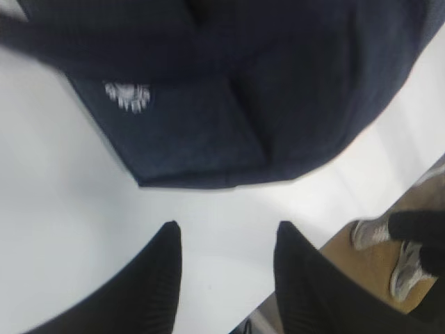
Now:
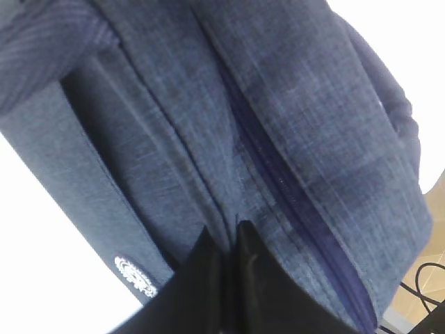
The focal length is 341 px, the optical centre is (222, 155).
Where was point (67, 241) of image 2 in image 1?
out of view
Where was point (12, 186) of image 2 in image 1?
out of view
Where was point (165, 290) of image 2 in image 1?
on the gripper
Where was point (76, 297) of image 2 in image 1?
out of view
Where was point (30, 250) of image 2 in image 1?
out of view
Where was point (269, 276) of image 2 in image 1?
on the gripper
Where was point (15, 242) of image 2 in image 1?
out of view
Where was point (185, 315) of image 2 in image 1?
on the gripper
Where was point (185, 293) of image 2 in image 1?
on the gripper
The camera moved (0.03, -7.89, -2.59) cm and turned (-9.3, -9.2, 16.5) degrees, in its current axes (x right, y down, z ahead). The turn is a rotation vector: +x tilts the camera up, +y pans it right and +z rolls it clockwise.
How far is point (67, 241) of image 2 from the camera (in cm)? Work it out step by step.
In image 1: out of view, so can't triangulate
Depth by eye ≈ 26.1 cm
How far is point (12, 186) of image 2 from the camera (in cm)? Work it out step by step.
In image 1: out of view, so can't triangulate
Depth by eye ≈ 24.7 cm
